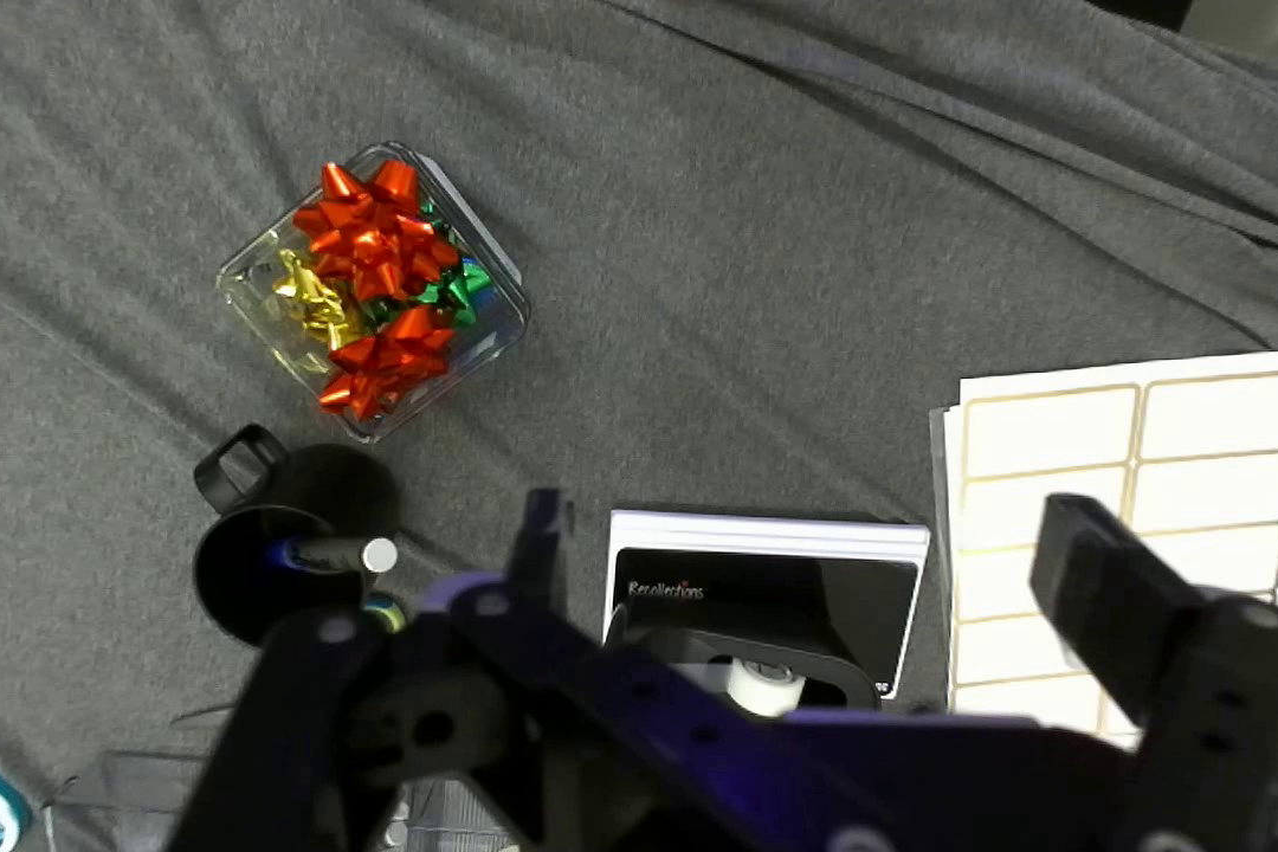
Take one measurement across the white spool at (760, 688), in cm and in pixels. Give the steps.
Real size ~ 4.1 cm
Edge pixels: (729, 683), (800, 695)
Size in the image = sqrt((800 - 729)**2 + (695 - 683)**2) = 72 px
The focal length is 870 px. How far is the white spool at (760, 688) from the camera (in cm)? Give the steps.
Distance from the camera = focal length * real size / size in the image = 870 * 4.1 / 72 = 49.5 cm
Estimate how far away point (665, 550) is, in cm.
53.6
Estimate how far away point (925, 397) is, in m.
0.515
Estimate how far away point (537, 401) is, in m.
0.506
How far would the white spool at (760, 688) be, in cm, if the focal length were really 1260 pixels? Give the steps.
Distance from the camera = focal length * real size / size in the image = 1260 * 4.1 / 72 = 71.8 cm
